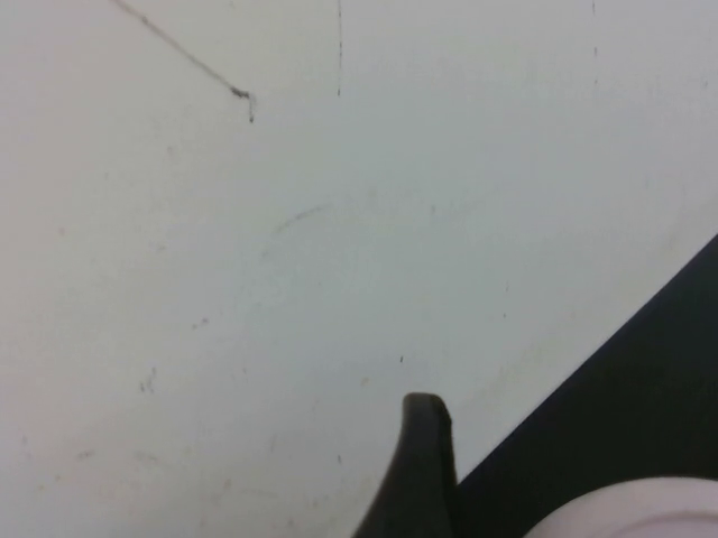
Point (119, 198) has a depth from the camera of 17.1 centimeters.
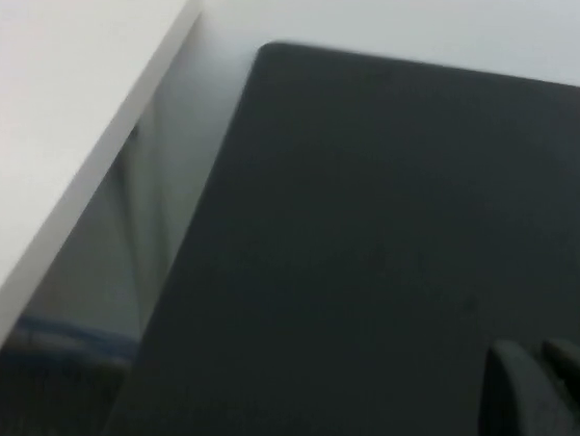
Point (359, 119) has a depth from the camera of 59.0 centimeters.
